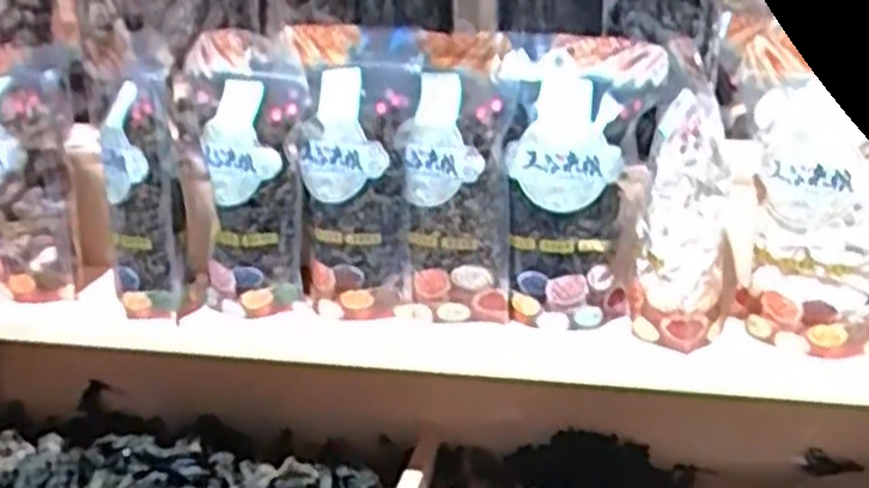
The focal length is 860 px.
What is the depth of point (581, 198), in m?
0.57
